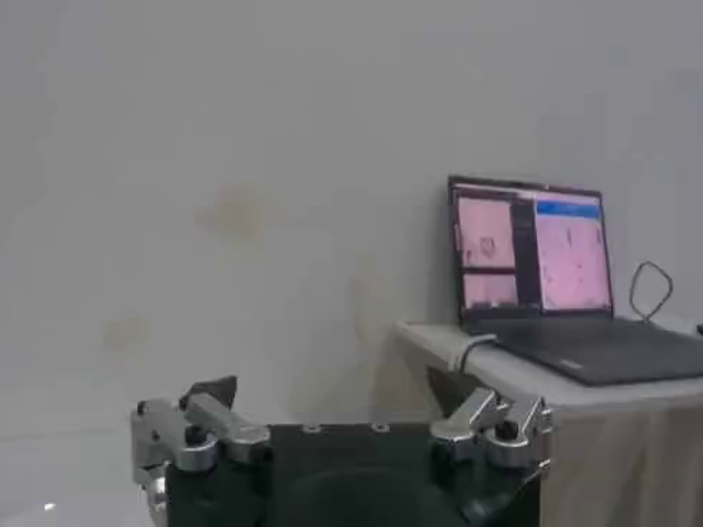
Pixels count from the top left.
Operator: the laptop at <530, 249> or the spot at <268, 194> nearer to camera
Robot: the spot at <268, 194>
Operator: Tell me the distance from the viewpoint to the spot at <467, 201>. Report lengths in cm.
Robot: 82.9cm
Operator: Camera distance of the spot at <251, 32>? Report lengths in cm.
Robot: 67.8cm
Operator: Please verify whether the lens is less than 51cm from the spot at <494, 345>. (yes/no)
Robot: no
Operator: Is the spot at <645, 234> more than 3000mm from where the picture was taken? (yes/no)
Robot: no
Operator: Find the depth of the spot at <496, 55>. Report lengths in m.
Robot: 0.857m
